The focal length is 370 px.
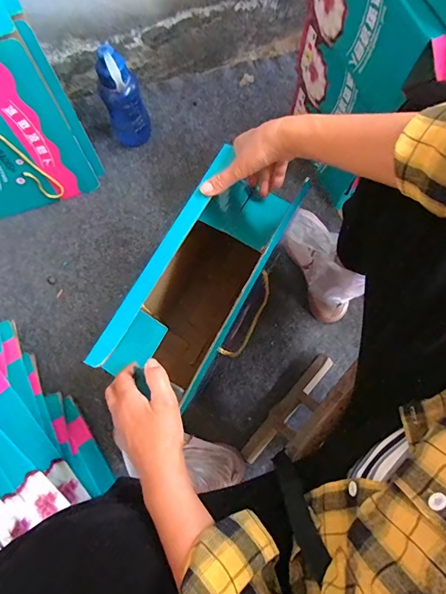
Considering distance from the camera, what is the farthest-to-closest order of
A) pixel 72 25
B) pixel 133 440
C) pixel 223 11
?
pixel 223 11 → pixel 72 25 → pixel 133 440

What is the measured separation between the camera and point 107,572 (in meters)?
0.359

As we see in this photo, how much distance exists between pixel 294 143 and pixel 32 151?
57.6cm

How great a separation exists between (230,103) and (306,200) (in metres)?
0.309

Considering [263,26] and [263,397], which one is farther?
[263,26]

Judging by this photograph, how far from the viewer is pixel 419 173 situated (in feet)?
0.999

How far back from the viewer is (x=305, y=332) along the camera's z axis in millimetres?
765

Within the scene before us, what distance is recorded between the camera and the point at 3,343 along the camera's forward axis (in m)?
0.721

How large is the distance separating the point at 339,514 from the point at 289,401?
384mm

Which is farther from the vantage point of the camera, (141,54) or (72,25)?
(141,54)

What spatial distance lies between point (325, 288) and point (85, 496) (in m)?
0.530

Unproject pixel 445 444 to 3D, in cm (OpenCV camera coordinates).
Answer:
(16.0, 10.7, 26.7)

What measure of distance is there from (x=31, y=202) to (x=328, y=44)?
2.206 feet

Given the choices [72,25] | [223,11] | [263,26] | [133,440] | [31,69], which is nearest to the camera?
[133,440]

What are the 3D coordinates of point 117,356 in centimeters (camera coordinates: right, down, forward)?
(-13.6, 7.7, 47.4)

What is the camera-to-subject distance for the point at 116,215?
83.2 cm

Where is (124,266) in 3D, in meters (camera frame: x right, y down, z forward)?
(-0.214, -0.066, 0.802)

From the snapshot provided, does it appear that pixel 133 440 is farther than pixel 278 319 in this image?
No

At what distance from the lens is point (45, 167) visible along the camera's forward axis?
2.499 feet

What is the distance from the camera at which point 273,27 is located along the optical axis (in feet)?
2.892

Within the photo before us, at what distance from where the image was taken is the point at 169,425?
14.40 inches

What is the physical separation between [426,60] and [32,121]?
63.6cm

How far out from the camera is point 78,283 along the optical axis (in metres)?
0.796
